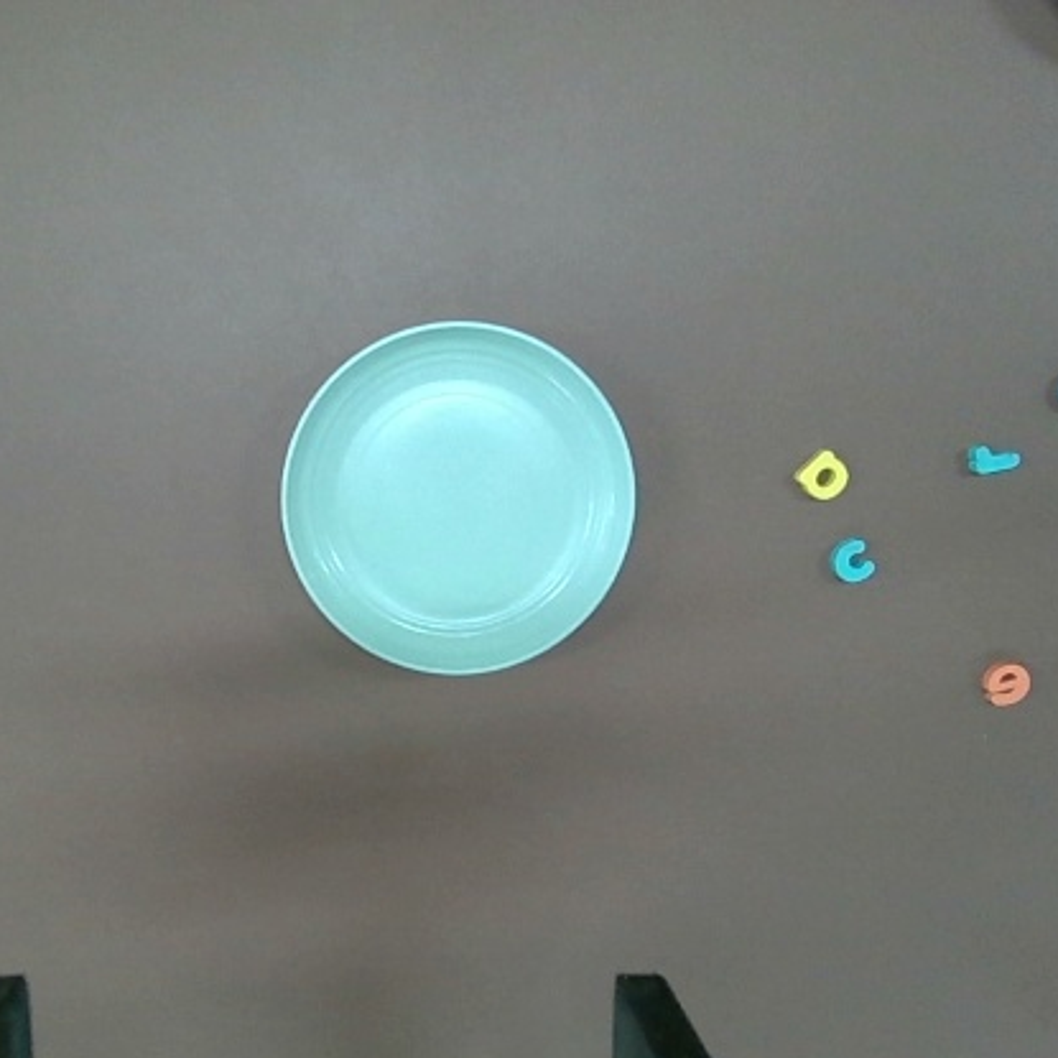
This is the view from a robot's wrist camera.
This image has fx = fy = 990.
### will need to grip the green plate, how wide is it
19.8 cm.

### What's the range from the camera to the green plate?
57.1 cm.

